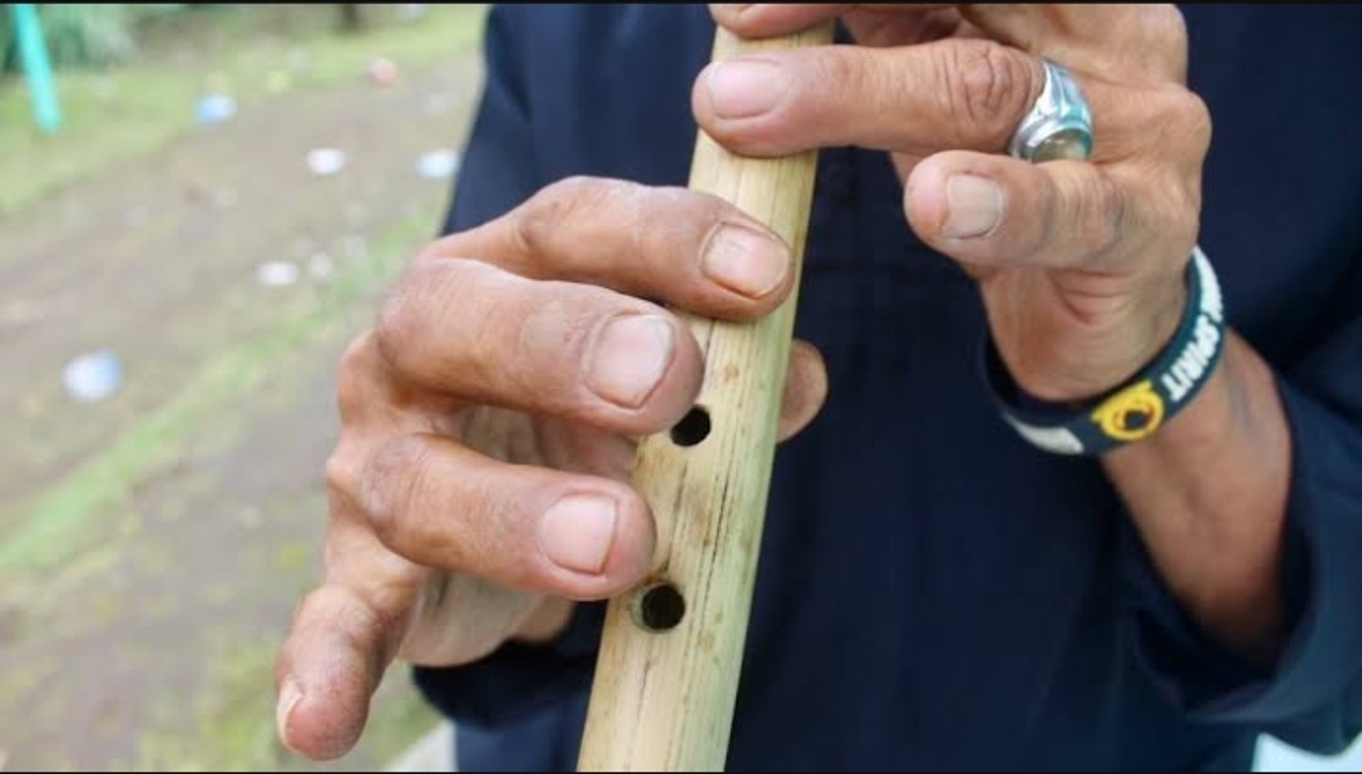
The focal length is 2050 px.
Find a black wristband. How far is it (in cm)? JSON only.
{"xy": [1129, 395], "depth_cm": 40.5}
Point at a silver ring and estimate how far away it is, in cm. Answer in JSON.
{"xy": [1055, 122], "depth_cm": 35.8}
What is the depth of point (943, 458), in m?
0.51
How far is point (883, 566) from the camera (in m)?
0.52
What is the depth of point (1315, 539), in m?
0.43
